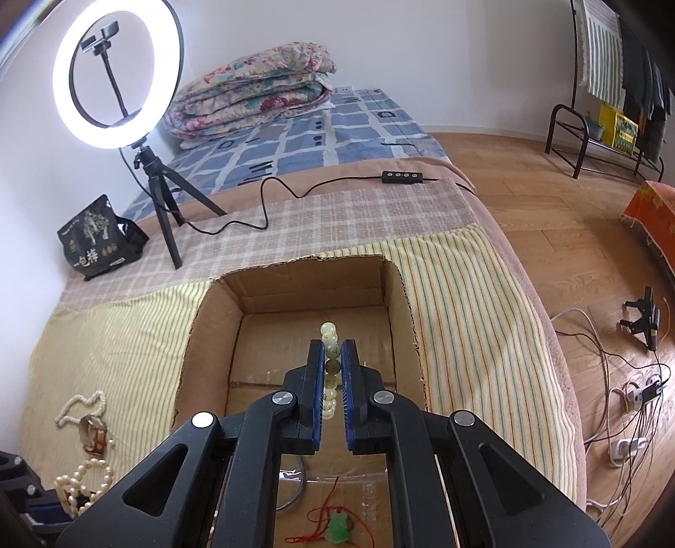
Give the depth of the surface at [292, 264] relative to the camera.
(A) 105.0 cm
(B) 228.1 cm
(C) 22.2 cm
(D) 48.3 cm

C

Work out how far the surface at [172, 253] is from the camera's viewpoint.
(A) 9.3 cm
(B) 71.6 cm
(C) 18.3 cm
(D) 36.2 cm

D

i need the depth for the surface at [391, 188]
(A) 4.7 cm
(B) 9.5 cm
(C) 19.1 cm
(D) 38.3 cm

D

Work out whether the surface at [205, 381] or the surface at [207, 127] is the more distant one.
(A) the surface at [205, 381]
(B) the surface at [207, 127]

B

